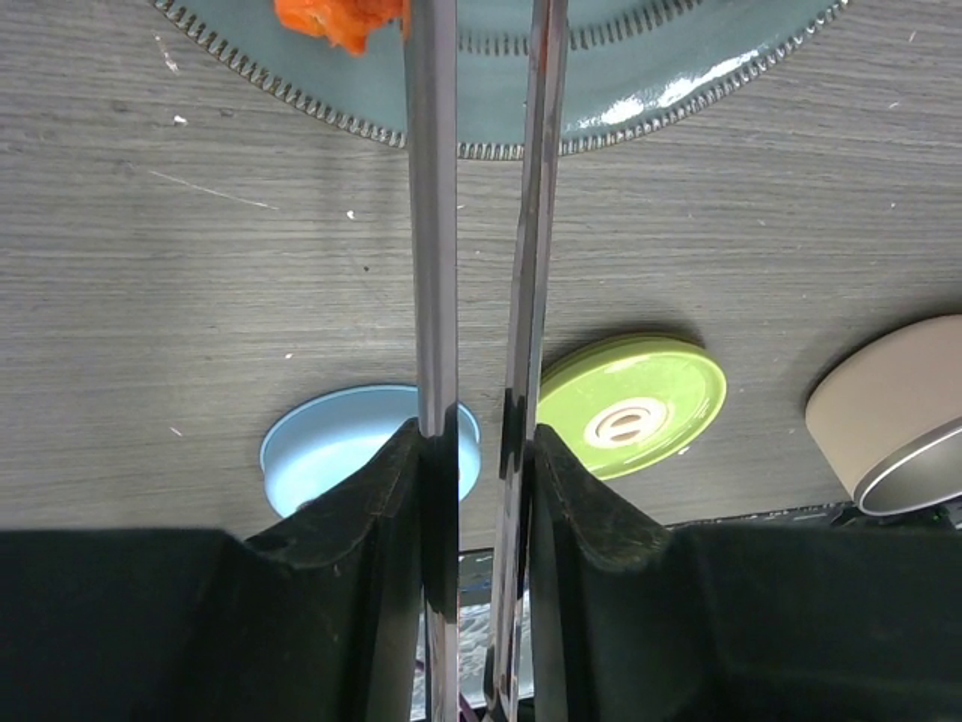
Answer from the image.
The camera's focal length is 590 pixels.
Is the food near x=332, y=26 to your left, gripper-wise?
yes
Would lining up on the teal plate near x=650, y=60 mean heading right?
yes
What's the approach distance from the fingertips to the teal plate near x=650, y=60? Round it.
8 cm more.
